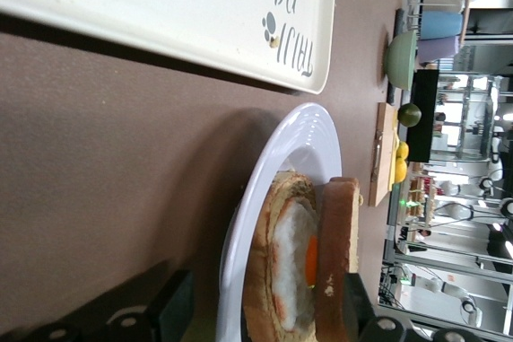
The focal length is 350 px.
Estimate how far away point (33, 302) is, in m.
0.108
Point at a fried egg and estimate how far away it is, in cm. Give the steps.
Location: (292, 253)
Edge pixels: (290, 331), (296, 197)
Size in pixels = √((296 - 290)² + (331 - 197)²) = 134 px
Real size ≈ 8.5 cm
Depth = focal length × real size / size in pixels = 350 × 8.5 / 134 = 22.2 cm
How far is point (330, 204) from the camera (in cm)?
20.6
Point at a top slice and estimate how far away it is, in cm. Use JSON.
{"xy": [338, 253], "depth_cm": 19.4}
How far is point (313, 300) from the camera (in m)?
0.235
